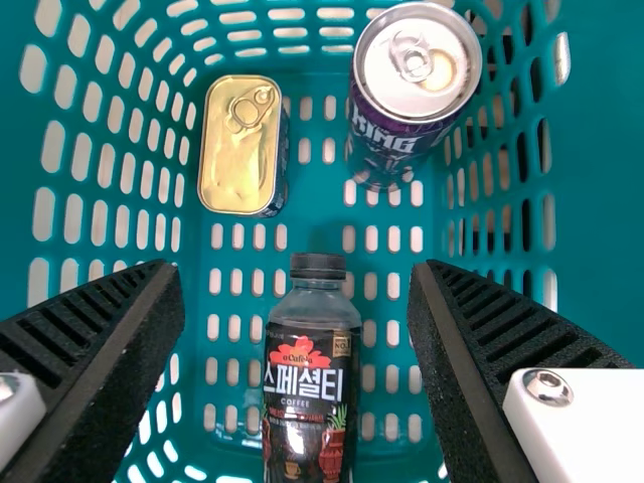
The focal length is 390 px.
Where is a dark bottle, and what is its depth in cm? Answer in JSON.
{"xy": [312, 369], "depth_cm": 24.3}
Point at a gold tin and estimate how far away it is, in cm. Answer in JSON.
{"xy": [245, 145], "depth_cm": 27.9}
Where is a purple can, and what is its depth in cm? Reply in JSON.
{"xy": [415, 75], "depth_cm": 16.8}
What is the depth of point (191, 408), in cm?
31.3
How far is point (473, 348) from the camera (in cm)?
8.2
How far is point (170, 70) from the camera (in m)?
0.279
